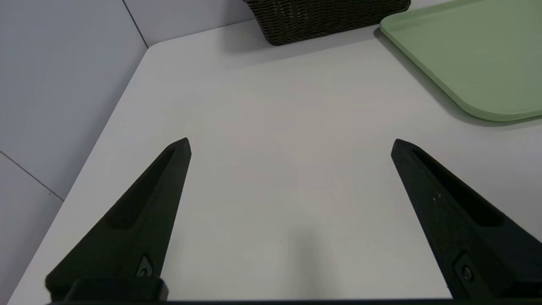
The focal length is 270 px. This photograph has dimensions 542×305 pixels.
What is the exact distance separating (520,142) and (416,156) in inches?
8.00

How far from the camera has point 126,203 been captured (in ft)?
0.265

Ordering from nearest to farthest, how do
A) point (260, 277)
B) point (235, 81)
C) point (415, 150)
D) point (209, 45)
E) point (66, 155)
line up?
point (415, 150) → point (260, 277) → point (66, 155) → point (235, 81) → point (209, 45)

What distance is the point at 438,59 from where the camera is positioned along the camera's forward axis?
1.095 feet

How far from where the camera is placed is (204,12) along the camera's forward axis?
1.850ft

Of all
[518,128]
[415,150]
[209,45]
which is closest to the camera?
[415,150]

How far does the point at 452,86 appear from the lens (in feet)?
0.969

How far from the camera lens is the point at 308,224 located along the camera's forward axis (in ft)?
0.722

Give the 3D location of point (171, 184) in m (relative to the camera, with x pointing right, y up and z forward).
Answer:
(-0.035, -0.011, 0.098)

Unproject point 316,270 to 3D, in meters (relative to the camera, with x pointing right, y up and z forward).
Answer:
(0.032, -0.083, 0.194)

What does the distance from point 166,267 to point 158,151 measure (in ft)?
0.494

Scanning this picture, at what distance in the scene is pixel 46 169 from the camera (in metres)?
0.304

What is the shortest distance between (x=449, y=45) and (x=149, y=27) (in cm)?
55.2

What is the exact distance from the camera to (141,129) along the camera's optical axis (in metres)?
0.367

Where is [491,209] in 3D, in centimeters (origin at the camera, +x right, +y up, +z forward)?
(6.5, -1.6, 7.9)

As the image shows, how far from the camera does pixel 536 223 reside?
185 millimetres

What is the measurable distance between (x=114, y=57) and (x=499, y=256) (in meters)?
0.558

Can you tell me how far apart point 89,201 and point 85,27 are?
28.6 centimetres

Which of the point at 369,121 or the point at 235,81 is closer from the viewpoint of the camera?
the point at 369,121

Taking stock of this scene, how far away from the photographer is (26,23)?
0.314m

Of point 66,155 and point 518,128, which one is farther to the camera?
point 66,155

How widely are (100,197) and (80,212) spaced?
0.076ft

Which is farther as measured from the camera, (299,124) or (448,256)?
(299,124)
